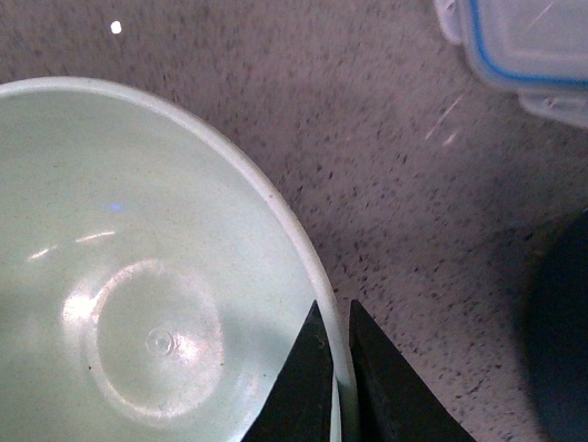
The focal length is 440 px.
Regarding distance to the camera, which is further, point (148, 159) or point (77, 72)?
point (77, 72)

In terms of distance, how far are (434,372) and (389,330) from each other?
0.024 metres

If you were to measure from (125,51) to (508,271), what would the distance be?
0.195 meters

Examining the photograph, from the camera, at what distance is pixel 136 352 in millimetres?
146

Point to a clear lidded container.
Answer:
(554, 19)

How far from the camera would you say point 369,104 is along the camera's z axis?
0.666 feet

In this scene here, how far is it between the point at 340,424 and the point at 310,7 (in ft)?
0.628

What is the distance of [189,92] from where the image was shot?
0.637ft

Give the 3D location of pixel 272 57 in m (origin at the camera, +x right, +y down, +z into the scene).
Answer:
(-0.010, -0.076, 0.203)

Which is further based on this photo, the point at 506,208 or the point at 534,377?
the point at 506,208

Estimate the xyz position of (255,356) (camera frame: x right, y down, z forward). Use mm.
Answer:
(-12, 42, 136)

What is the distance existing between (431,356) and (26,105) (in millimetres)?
164

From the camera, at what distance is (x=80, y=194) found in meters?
0.132

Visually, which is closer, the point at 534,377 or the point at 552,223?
the point at 534,377

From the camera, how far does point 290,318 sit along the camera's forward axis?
0.123 meters

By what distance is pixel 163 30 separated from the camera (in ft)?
0.655

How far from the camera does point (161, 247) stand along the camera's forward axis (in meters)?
0.143

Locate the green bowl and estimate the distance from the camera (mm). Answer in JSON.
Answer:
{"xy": [97, 307], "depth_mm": 147}

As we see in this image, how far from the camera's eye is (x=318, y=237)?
186 mm
